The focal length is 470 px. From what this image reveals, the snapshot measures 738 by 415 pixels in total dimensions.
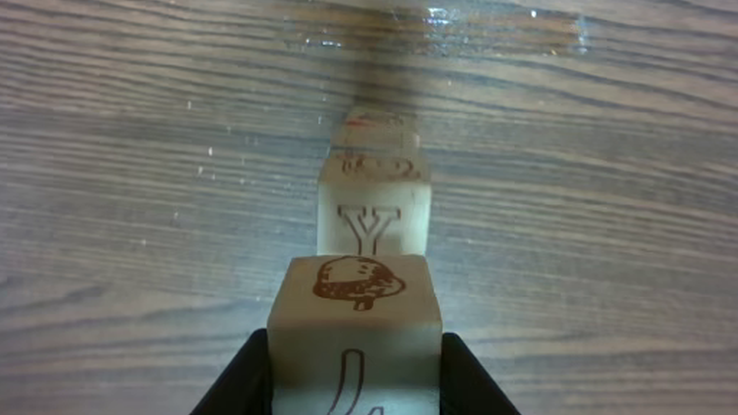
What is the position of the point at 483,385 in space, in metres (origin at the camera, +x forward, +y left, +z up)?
(0.070, -0.017, -0.026)

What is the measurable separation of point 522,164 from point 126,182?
18.8cm

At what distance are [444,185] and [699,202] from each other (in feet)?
0.393

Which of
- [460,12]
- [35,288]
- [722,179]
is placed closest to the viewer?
[460,12]

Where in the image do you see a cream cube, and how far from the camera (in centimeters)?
[352, 310], 8.5 centimeters

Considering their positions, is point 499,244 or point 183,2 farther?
point 499,244

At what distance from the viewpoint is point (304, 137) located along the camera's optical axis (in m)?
0.213

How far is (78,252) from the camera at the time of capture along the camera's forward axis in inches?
9.53

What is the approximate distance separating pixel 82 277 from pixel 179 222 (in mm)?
66

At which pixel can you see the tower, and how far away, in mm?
(375, 209), 126 mm

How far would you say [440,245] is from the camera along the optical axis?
0.231 metres

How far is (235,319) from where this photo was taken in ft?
0.832

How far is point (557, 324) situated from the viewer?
0.245 meters

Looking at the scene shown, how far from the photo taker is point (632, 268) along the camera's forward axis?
23.1 centimetres

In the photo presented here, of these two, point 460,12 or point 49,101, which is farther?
point 49,101

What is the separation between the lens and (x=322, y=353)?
0.271 feet

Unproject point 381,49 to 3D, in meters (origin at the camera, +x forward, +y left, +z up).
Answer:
(0.197, -0.005, 0.068)

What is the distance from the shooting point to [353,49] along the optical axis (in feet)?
0.647

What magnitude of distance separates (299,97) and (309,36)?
0.087 ft
